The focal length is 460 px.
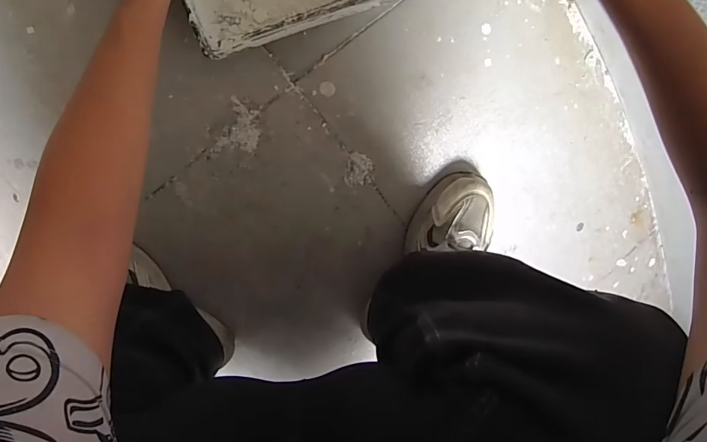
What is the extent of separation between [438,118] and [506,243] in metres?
0.235

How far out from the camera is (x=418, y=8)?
48.8 cm

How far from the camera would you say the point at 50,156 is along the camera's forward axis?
0.867ft

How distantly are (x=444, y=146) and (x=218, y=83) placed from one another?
291 mm

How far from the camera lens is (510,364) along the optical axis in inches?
8.96

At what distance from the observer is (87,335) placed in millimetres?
227

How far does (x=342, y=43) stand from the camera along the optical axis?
0.491m

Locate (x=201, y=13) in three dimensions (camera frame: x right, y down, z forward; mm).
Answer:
(-155, -217, 429)

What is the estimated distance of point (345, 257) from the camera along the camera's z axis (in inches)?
25.15

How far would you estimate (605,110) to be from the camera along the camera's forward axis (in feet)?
1.962

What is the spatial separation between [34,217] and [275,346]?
51.4 cm

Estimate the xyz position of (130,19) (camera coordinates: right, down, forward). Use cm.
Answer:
(-17.8, -16.2, 31.7)

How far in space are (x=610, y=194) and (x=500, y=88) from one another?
29.8cm

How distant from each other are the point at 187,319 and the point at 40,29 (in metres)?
0.409

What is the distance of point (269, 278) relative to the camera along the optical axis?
643mm

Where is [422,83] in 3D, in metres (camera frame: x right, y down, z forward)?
(0.086, -0.160, 0.531)

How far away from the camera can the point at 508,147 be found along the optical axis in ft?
1.949
